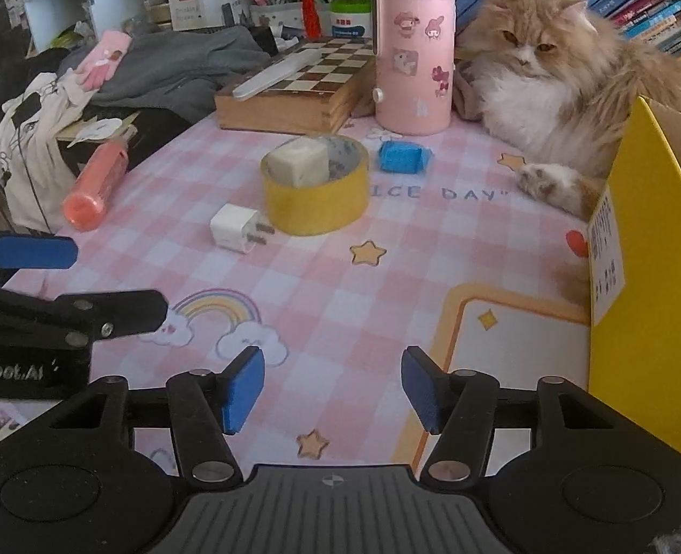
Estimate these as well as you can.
I want to know how far the spot at pixel x=287, y=118 is from the camera. Give it in cm. Roughly is fine. Leave out the unit.
Answer:
41
Which one's nearer, the spot at pixel x=304, y=286 or the spot at pixel x=192, y=204?
Answer:
spot at pixel x=304, y=286
Is the spot at pixel x=628, y=136 more than 40 cm from where the picture was taken?
Answer:
nope
